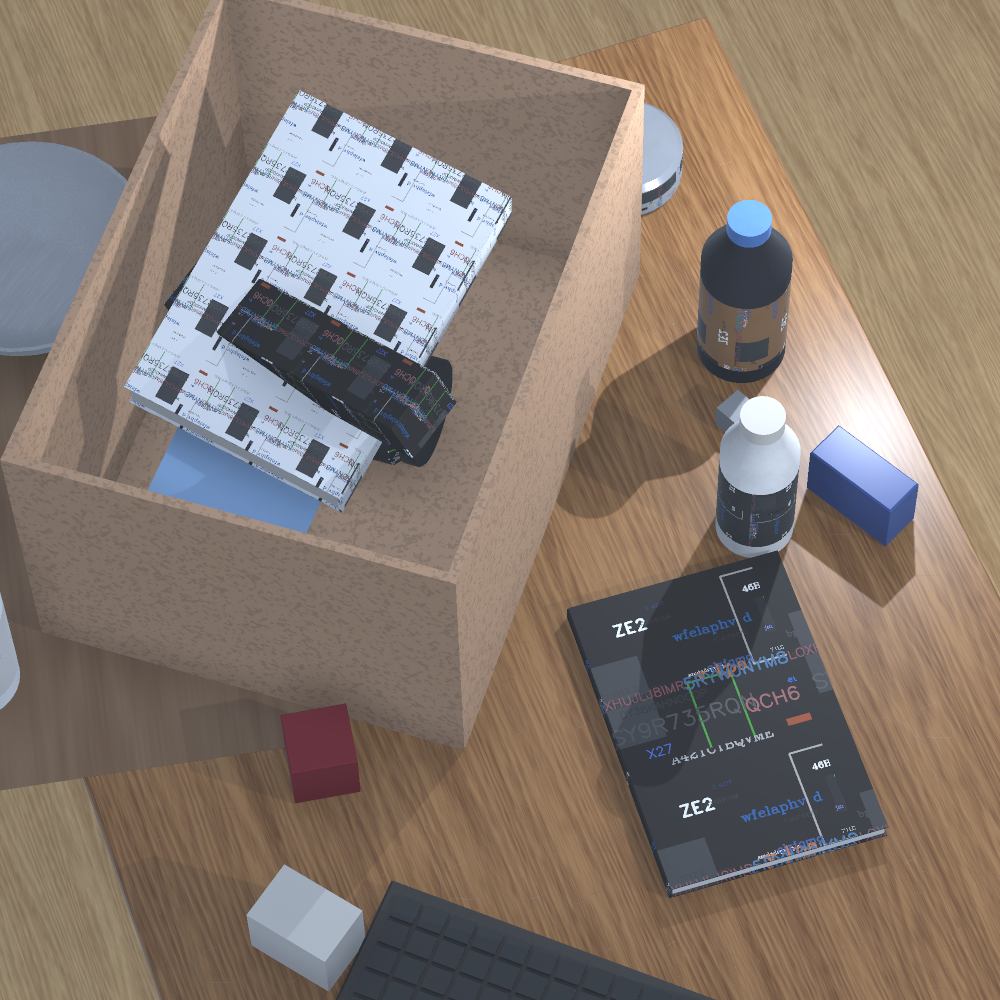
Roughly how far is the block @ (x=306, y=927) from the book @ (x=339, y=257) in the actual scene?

43 cm

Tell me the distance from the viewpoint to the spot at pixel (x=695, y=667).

256 cm

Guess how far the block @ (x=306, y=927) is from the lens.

243 cm

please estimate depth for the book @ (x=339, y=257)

249 cm

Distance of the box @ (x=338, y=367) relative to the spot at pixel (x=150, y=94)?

120 cm

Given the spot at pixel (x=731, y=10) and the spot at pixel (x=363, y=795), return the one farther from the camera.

the spot at pixel (x=731, y=10)

